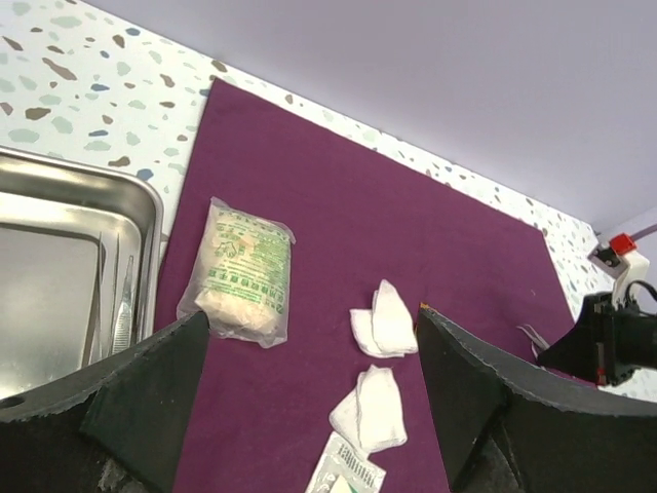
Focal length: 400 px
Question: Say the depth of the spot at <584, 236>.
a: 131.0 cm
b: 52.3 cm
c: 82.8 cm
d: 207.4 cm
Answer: c

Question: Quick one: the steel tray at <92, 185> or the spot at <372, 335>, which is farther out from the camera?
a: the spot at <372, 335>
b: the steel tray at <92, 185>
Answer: a

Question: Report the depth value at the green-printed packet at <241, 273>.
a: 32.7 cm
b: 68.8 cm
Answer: a

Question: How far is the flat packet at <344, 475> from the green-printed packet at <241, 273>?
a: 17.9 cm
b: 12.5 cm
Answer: a

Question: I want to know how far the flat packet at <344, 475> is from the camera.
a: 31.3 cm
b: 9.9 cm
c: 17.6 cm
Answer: a

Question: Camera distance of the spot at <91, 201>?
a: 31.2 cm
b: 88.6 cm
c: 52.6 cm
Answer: a

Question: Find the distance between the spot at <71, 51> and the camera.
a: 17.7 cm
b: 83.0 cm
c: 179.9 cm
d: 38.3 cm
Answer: d

